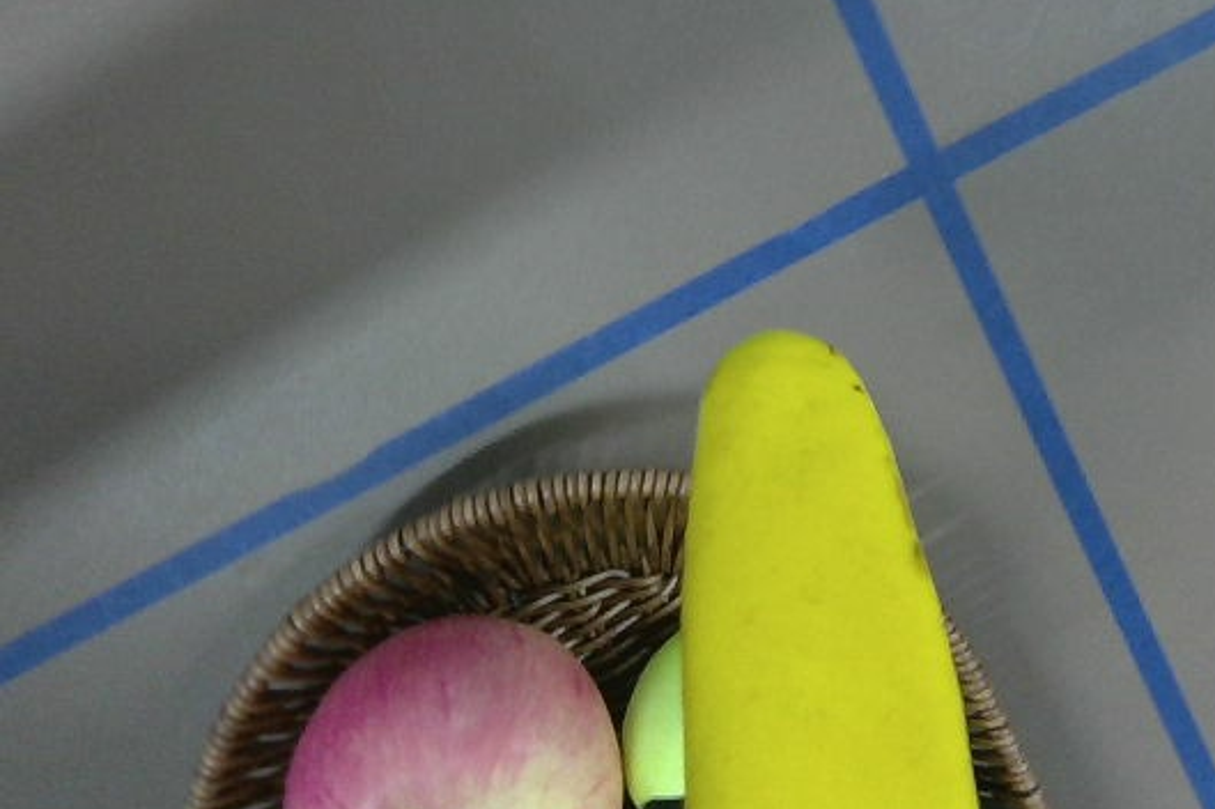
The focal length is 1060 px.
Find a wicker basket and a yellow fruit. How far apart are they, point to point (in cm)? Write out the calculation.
Wicker basket: pixel (575, 555), depth ≈ 27.8 cm
Yellow fruit: pixel (823, 709), depth ≈ 12.9 cm
Gap across the image ≈ 5.6 cm
Depth gap = 27.8 - 12.9 = 14.9 cm
Total distance = √(gap across the image² + depth gap²) = √(5.6² + 14.9²) = 15.9 cm
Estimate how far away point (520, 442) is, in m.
0.300
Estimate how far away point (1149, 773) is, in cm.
33.8
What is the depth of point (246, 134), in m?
0.280
